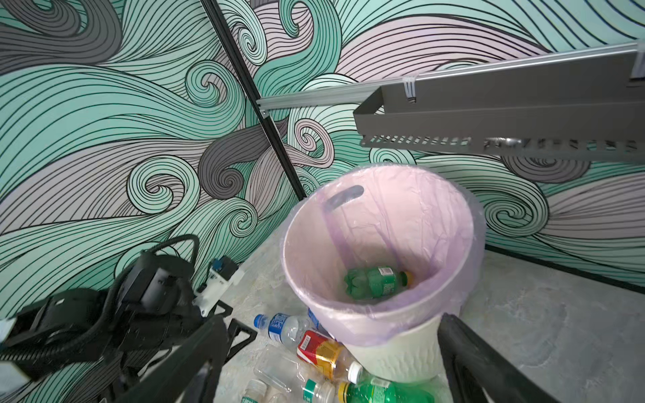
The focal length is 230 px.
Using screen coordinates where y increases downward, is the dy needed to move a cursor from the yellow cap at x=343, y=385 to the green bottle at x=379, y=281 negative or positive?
negative
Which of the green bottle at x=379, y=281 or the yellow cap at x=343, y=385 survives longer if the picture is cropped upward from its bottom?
the green bottle
